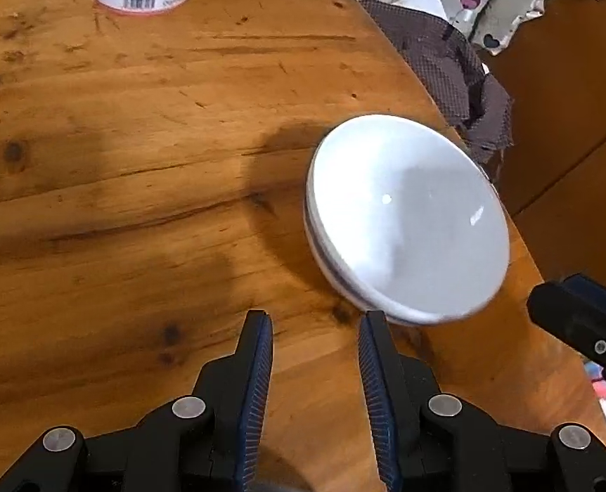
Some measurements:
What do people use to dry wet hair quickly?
A hair dryer

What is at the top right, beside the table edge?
It is a crumpled piece of dark checked fabric.

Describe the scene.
A shiny white bowl, seemingly stacked with another, sits near the edge of a wooden tabletop with dark knots and grain. Black gripper fingers reach in from the bottom, and another black part shows at the right edge. Dark checked fabric lies by the table's edge near the top right.

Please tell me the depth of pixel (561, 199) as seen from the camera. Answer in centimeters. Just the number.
85.4

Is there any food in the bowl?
No, the bowl is empty.

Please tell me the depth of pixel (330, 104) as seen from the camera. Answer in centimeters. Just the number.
30.2

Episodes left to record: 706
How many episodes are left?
706 episodes

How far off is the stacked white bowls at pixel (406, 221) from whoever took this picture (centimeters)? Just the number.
24.0

